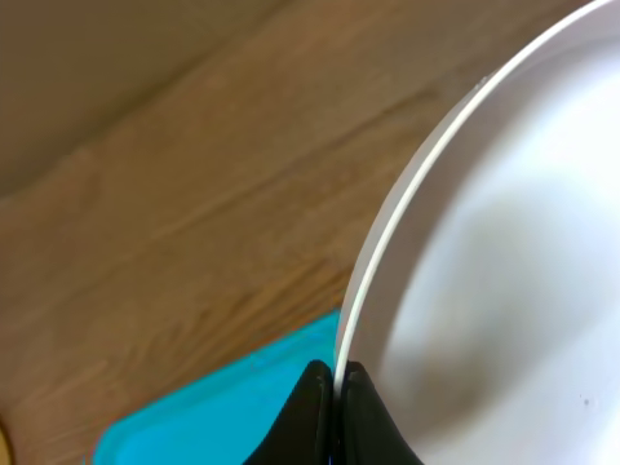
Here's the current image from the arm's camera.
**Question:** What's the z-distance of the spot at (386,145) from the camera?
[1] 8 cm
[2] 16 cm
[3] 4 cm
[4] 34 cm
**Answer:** [4]

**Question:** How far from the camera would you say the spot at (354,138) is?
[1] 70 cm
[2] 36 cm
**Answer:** [2]

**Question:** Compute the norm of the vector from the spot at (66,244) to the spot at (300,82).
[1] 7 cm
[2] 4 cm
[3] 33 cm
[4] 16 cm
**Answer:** [3]

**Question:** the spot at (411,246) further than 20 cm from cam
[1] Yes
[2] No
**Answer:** [2]

